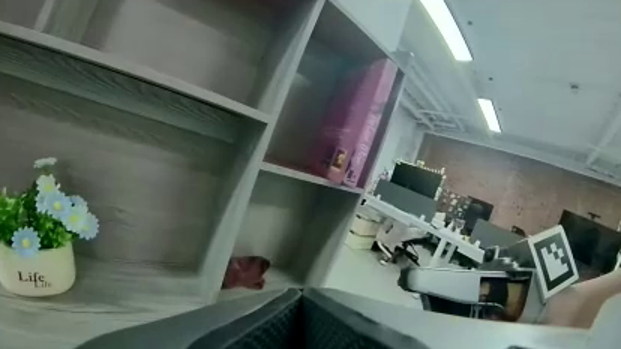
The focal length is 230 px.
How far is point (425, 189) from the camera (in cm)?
252.7
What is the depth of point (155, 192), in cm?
36.5
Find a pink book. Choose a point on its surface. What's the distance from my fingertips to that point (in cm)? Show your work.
Where the fingertips would meet: pixel (323, 272), depth ~ 11.0 cm
Pink book: pixel (354, 113), depth ~ 42.1 cm
Ahead = object depth - fingertip depth = 42.1 - 11.0 = 31.1 cm
Right of the fingertips ~ 8.2 cm
Down from the fingertips ~ -16.1 cm
Total distance = sqrt(ahead**2 + right**2 + down**2) = sqrt(31.1**2 + 8.2**2 + (-16.1)**2) = 36.0 cm
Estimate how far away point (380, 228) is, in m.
3.375
